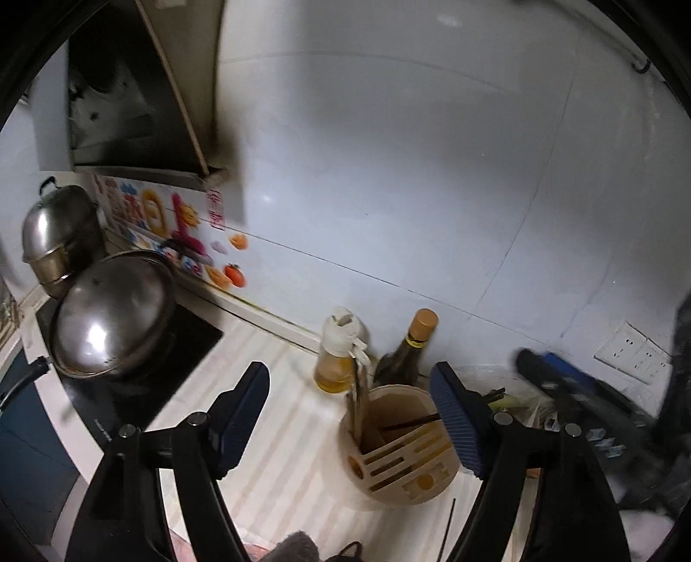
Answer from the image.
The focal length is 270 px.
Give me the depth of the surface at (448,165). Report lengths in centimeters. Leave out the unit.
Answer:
26.2
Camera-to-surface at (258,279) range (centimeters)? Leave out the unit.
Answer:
50.4
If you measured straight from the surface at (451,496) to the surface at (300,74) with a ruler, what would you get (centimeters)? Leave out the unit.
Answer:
69.4
